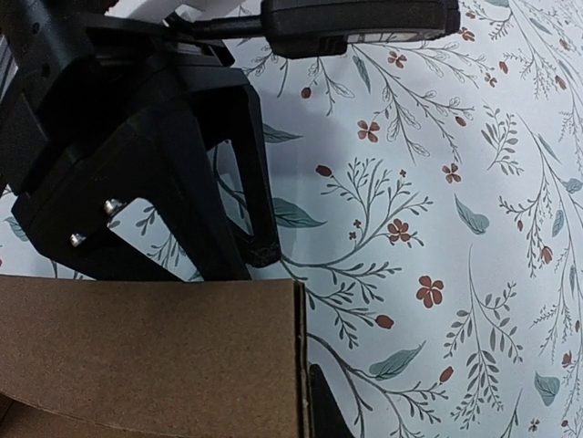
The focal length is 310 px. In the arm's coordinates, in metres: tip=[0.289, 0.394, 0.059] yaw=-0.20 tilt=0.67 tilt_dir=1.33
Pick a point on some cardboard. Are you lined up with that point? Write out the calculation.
Cardboard: at (104, 359)
Spot straight below the gripper: (293, 350)
Gap right in the image ≈ -0.042 m
Gap up in the image ≈ 0.013 m (measured parallel to the ground, though from here the point appears below the landing spot)
Image right, in the arm's axes = (cos(yaw), sin(yaw)) = (cos(-0.20), sin(-0.20)) = (0.980, -0.199)
Image up, in the arm's axes = (-sin(yaw), cos(yaw)) = (0.199, 0.980)
Move = gap right × image right + gap up × image up = -0.042 × (0.980, -0.199) + 0.013 × (0.199, 0.980) = (-0.039, 0.021) m
Goal = tip + move = (0.289, 0.394) + (-0.039, 0.021) = (0.250, 0.415) m
Distance to move = √((-0.039)² + 0.021²) = 0.044 m
Lined up (within 0.02 m)? 0.044 ≥ 0.02, so no
